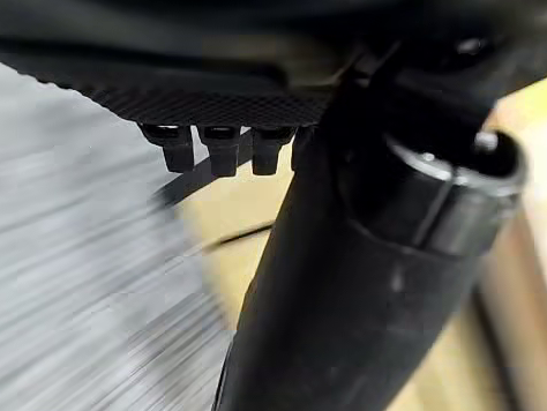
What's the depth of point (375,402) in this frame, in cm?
6.6 centimeters

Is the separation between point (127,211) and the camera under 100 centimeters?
yes

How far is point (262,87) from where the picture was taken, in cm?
6.1 centimeters

